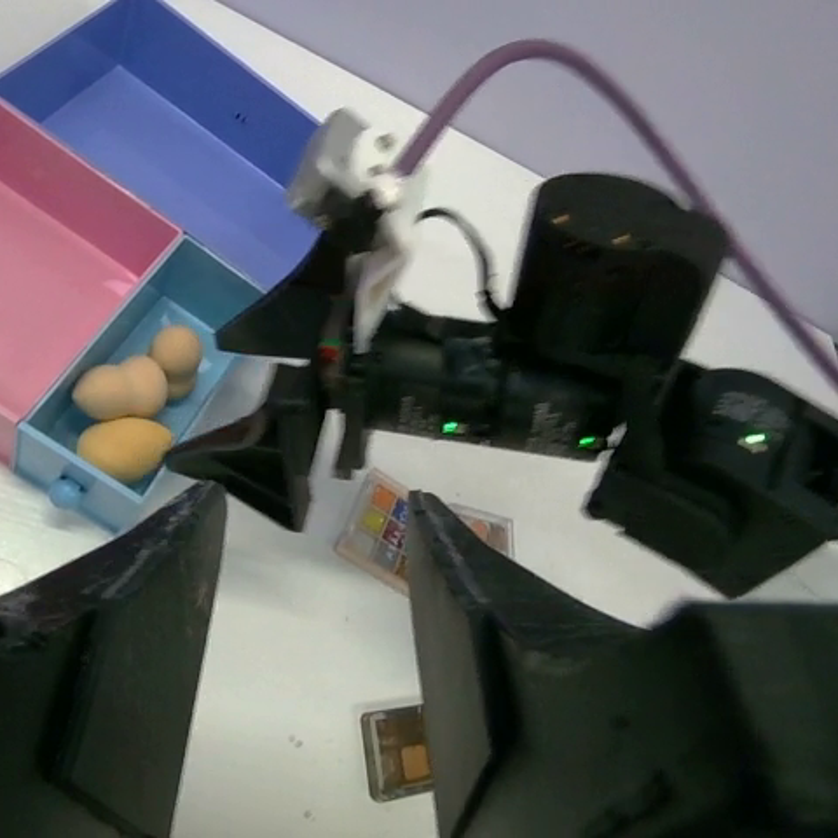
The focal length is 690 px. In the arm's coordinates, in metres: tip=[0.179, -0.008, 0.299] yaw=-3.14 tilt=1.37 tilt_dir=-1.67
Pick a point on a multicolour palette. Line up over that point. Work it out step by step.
Multicolour palette: at (370, 542)
Spot straight below the gripper: (96, 661)
Error right in the image ≈ 0.175 m
Error up in the image ≈ 0.094 m
Image right, in the arm's axes = (cos(yaw), sin(yaw)) = (cos(-3.14), sin(-3.14)) = (-1.000, -0.002)
Image up, in the arm's axes = (-sin(yaw), cos(yaw)) = (0.002, -1.000)
Move = error right · image right + error up · image up = 0.175 · (-1.000, -0.002) + 0.094 · (0.002, -1.000) = (-0.175, -0.094) m
New position = tip + move = (0.179, -0.008) + (-0.175, -0.094) = (0.004, -0.102) m
Length of the move = √((-0.175)² + (-0.094)²) = 0.199 m
Lined up before the move (within 0.02 m)? 0.199 ≥ 0.02, so no
